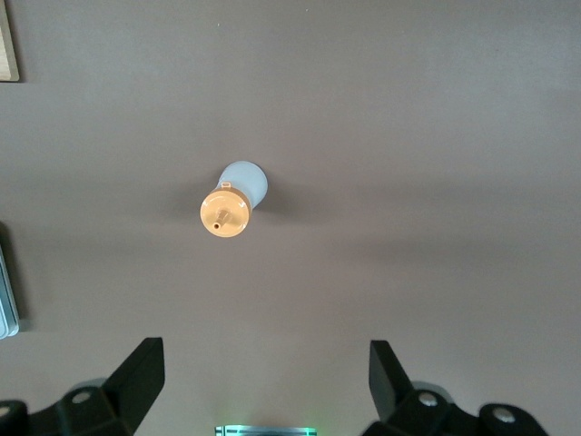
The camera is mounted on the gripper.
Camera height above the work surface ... 21 inches.
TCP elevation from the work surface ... 15 inches.
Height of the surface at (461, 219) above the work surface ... 0 inches.
